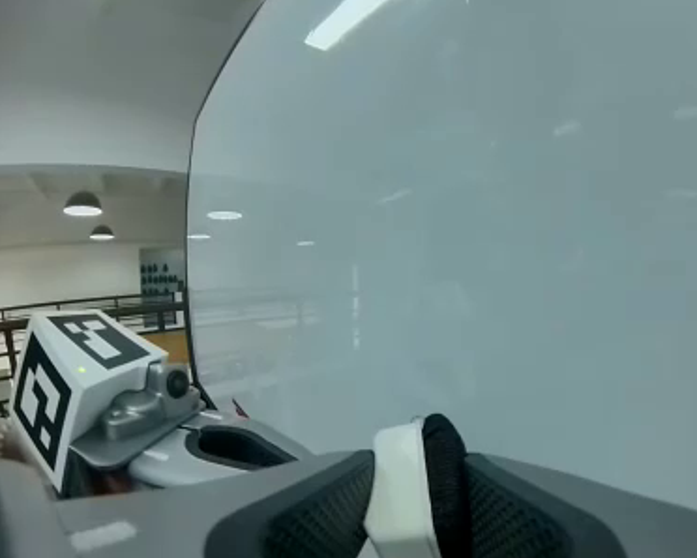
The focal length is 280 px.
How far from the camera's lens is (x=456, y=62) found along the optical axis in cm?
13.9

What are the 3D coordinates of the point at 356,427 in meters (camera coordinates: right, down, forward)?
(0.003, 0.123, 0.217)

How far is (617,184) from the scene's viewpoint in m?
0.079

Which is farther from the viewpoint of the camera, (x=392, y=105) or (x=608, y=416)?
(x=392, y=105)

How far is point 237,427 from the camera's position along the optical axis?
173 millimetres

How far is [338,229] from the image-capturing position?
8.95 inches

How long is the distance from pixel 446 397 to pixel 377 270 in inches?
3.74

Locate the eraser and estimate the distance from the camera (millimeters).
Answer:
(428, 542), 70 millimeters

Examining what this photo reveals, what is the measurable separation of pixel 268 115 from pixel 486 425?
1.286 feet

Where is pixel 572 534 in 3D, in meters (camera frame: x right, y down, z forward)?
(0.047, 0.057, 0.034)

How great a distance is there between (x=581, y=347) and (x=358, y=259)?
6.06 inches

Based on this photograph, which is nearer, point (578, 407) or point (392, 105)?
point (578, 407)

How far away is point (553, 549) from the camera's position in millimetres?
37

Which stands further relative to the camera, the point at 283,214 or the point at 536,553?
the point at 283,214

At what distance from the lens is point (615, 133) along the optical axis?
77mm

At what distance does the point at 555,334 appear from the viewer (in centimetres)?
9.9

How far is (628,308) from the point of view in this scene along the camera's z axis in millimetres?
75

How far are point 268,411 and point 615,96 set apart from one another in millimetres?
435
